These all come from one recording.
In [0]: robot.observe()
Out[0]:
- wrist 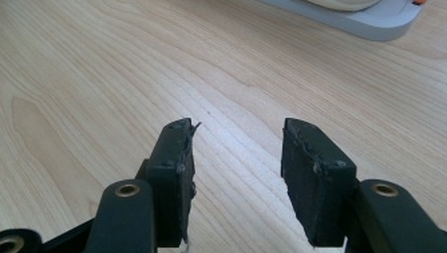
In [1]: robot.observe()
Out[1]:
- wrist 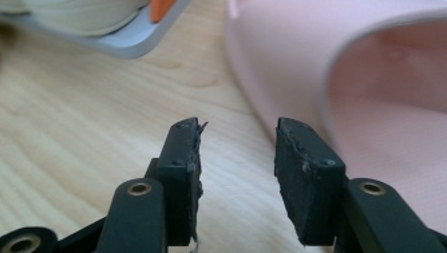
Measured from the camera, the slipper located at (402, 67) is 16.6 cm away.
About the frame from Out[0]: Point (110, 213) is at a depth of 6.1 cm.
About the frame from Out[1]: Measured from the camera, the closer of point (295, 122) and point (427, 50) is point (295, 122).
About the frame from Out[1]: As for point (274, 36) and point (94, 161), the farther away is point (94, 161).
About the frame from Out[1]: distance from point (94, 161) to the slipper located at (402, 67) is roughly 19.4 cm
